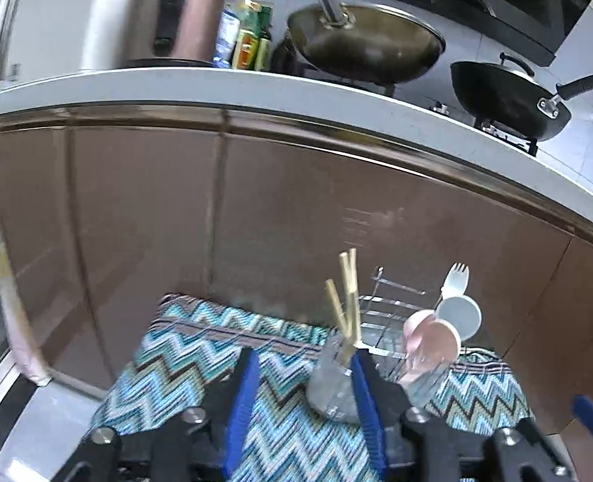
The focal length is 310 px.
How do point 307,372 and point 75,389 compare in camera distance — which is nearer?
point 307,372

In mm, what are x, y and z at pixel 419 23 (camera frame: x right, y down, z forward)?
(202, -379, 405)

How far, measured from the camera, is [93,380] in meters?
0.618

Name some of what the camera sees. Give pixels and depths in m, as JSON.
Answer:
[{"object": "spoons", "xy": [432, 338], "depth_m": 0.276}, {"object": "holder", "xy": [335, 383], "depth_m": 0.288}, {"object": "cloth", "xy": [299, 465], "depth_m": 0.256}, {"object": "chopsticks", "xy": [350, 295], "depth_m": 0.283}]

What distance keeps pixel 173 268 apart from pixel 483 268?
47.7 centimetres

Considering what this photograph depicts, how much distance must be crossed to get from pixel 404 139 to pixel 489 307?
0.320 metres

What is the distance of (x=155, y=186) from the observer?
398mm

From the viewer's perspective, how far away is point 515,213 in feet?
1.212

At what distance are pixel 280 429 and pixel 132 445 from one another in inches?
10.94

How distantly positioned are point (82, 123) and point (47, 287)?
1.197ft

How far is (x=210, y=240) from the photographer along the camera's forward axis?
428mm

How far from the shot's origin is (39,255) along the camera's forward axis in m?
0.464

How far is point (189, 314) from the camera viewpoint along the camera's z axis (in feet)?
1.410

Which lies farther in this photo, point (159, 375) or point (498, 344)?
point (498, 344)

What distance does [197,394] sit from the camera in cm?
31.1

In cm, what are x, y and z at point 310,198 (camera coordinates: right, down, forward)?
(1.7, -5.4, 39.2)

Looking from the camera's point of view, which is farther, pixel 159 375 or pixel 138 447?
pixel 159 375

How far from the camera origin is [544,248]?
38.6cm
